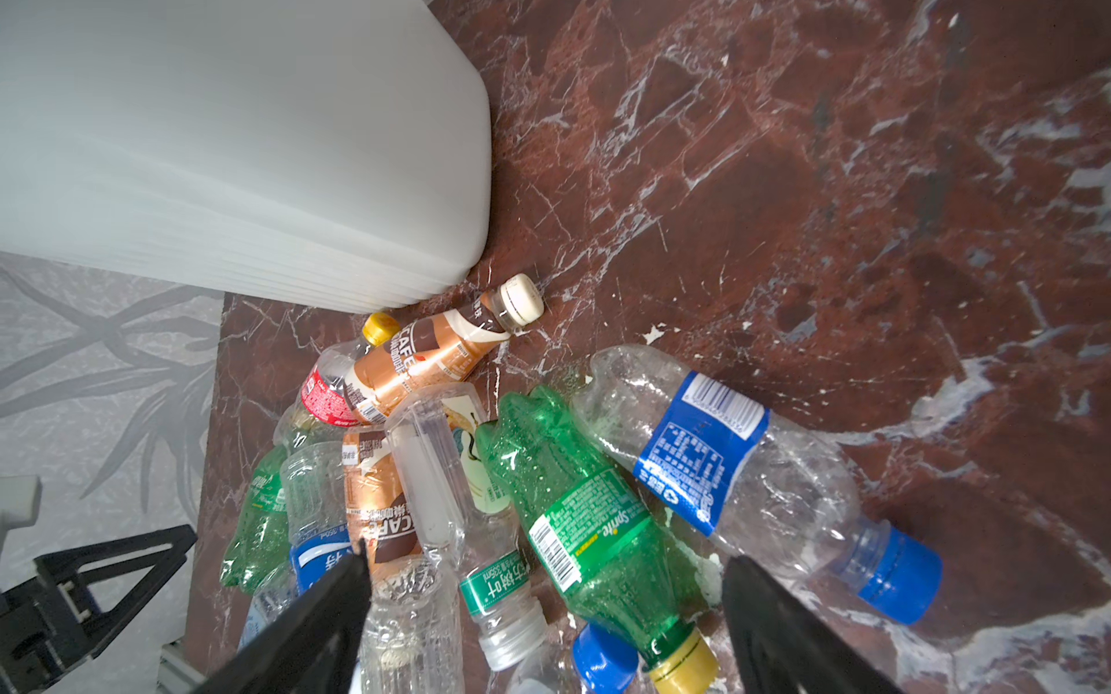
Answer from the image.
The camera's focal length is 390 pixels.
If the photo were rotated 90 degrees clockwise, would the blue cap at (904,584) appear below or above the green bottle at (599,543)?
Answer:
below
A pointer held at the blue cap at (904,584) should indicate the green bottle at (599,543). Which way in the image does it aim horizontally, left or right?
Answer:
left
